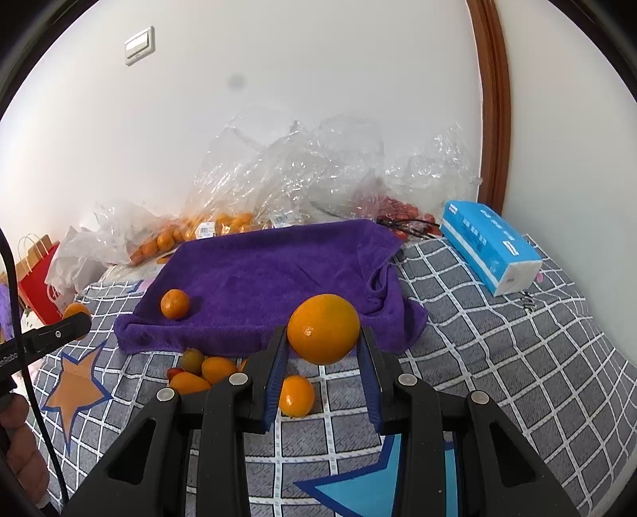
Tell me the distance from the camera to pixel (x=189, y=193). Measure in mm. Answer in JSON.

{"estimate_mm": 429}

What's the depth of the blue tissue pack @ (x=490, y=247) in this frame, in mm? Answer in JSON.

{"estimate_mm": 251}

Let me know the depth of pixel (x=433, y=225). Measure in mm. Answer in JSON.

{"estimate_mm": 397}

